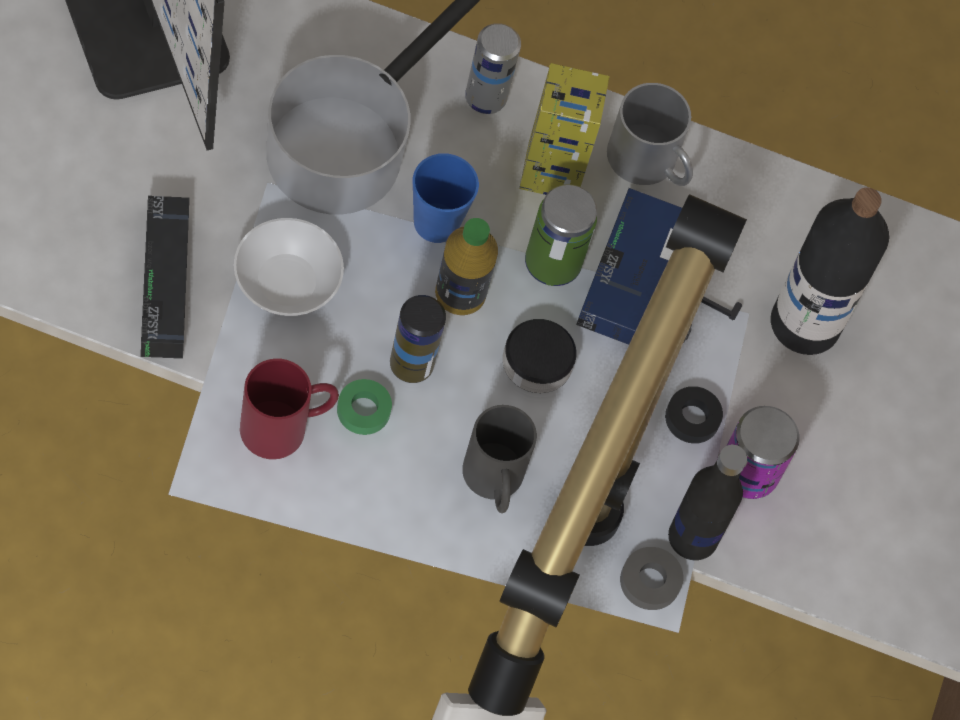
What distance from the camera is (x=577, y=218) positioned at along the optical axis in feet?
10.904

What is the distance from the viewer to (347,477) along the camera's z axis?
3.297 m

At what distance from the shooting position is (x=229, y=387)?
3.328 m

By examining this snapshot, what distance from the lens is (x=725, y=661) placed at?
3.925m

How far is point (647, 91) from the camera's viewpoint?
11.403 ft

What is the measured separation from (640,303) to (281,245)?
434mm

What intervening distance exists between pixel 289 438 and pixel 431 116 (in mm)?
499

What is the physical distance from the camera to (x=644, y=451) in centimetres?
335.8

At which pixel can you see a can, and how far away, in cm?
(539, 356), 335.6 cm

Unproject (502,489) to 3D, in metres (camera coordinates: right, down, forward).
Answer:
(0.025, 0.147, 3.222)

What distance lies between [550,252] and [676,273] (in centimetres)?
51.8

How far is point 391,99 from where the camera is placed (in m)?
3.455

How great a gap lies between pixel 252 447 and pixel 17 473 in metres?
0.738

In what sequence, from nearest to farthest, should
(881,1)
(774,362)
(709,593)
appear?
(774,362) → (709,593) → (881,1)

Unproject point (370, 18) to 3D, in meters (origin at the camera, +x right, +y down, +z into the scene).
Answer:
(-0.137, -0.428, 3.571)

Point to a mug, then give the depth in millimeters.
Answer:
[499,453], 3329 millimeters

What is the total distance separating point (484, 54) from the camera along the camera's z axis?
3415mm

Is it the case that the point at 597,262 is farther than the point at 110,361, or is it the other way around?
the point at 110,361

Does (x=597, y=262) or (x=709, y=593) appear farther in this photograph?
(x=709, y=593)
